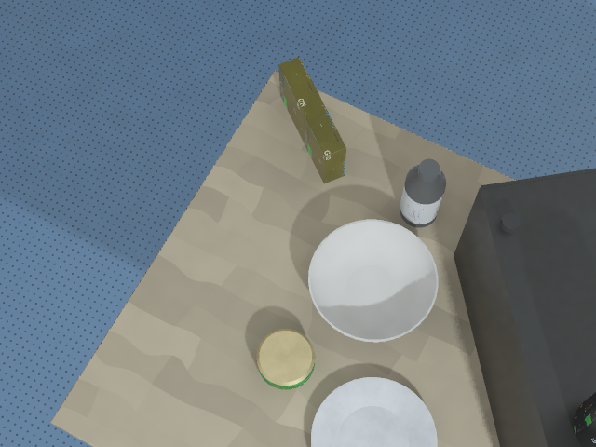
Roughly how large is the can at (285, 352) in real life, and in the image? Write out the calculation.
Physical size ≈ 8.8 cm
Edge pixels: (285, 329), (285, 389)
Size in the image = 389 - 329 = 60 px
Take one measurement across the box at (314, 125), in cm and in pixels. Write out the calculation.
Physical size ≈ 20.2 cm
Edge pixels: (284, 63), (340, 177)
Size in the image = √((340 - 284)² + (177 - 63)²) = 127 px
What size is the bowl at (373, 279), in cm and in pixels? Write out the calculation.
Physical size ≈ 19.0 cm
Edge pixels: (316, 308), (429, 252)
Size in the image = √((429 - 316)² + (308 - 252)²) = 126 px
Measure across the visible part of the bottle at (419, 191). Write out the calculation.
Physical size ≈ 5.7 cm
Edge pixels: (403, 188), (441, 197)
Size in the image = √((441 - 403)² + (197 - 188)²) = 39 px
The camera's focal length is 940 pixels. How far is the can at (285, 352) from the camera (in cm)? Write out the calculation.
Depth = focal length · physical size / size in the image = 940 · 8.8 / 60 = 137.9 cm
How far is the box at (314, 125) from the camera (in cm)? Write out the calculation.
Depth = focal length · physical size / size in the image = 940 · 20.2 / 127 = 149.5 cm
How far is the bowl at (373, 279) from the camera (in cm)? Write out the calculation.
Depth = focal length · physical size / size in the image = 940 · 19.0 / 126 = 141.7 cm
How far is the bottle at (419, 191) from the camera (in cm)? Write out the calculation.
Depth = focal length · physical size / size in the image = 940 · 5.7 / 39 = 137.4 cm
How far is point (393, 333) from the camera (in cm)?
137.7
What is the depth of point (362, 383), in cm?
135.8
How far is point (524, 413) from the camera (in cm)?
117.5
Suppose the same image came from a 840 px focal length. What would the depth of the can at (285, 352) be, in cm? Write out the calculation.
Depth = focal length · physical size / size in the image = 840 · 8.8 / 60 = 123.2 cm
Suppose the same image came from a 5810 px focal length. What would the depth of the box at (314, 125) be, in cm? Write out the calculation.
Depth = focal length · physical size / size in the image = 5810 · 20.2 / 127 = 924.1 cm
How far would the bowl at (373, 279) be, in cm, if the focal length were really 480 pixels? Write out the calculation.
Depth = focal length · physical size / size in the image = 480 · 19.0 / 126 = 72.4 cm
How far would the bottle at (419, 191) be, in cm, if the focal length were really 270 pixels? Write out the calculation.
Depth = focal length · physical size / size in the image = 270 · 5.7 / 39 = 39.5 cm
